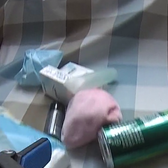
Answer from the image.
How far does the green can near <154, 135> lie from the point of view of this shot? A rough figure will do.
The camera is separated from the green can near <154, 135> by 9 inches.

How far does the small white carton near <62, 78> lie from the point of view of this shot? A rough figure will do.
The camera is separated from the small white carton near <62, 78> by 13 inches.

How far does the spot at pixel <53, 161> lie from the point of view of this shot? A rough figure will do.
The camera is separated from the spot at pixel <53, 161> by 9 inches.

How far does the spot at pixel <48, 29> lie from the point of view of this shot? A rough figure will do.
The camera is separated from the spot at pixel <48, 29> by 20 inches.

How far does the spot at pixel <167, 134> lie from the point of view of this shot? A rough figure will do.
The camera is separated from the spot at pixel <167, 134> by 9 inches.

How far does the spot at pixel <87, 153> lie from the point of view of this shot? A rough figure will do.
The camera is separated from the spot at pixel <87, 153> by 11 inches.

